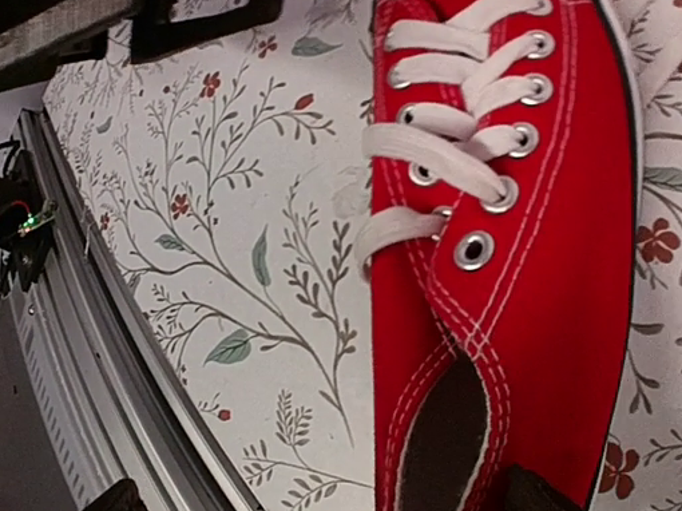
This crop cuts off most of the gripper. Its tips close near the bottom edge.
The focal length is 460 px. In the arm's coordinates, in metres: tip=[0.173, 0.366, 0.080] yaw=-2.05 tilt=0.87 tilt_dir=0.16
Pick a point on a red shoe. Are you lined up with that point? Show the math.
Red shoe: at (498, 237)
Spot straight below the gripper: (439, 452)
Offset right in the picture ≈ 0.038 m
Offset up in the picture ≈ 0.058 m
Picture right, in the arm's axes = (cos(yaw), sin(yaw)) = (cos(-2.05), sin(-2.05)) = (-0.461, -0.887)
Picture up, in the arm's axes = (-sin(yaw), cos(yaw)) = (0.887, -0.461)
Move = offset right × picture right + offset up × picture up = 0.038 × (-0.461, -0.887) + 0.058 × (0.887, -0.461) = (0.034, -0.060) m
New position = tip + move = (0.173, 0.366) + (0.034, -0.060) = (0.207, 0.306) m
Distance to move = √(0.034² + (-0.060)²) = 0.069 m
Lined up (within 0.02 m)? 0.069 ≥ 0.02, so no
